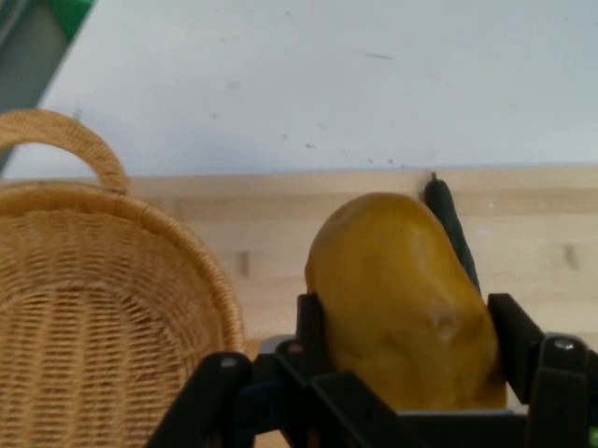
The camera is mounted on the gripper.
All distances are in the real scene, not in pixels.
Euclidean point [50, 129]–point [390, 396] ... 10.9 inches.
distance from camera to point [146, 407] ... 14.9 inches.
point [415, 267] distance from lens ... 6.4 inches.
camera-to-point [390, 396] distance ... 6.0 inches.
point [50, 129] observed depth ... 13.5 inches.
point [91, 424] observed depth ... 14.7 inches.
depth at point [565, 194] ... 18.2 inches.
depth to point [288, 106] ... 20.1 inches.
